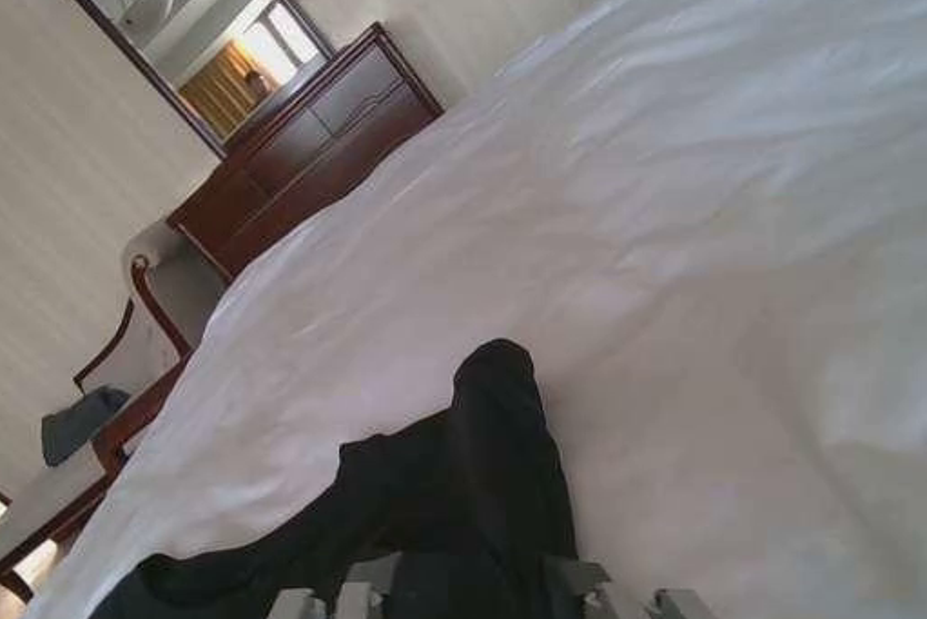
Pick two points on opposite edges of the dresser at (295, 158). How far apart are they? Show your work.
Real span: about 108.9 cm
Opposite edges: (192, 241), (411, 67)
Span in the image = sqrt((411 - 192)^2 + (241 - 67)^2) = 280 px
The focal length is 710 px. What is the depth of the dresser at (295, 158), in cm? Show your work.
Depth = focal length * real span / span in the image = 710 * 108.9 / 280 = 276.1 cm
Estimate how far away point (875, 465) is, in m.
0.20
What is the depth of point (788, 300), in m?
0.27
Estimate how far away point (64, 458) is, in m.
3.35
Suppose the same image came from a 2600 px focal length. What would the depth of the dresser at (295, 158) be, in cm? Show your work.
Depth = focal length * real span / span in the image = 2600 * 108.9 / 280 = 1011.2 cm
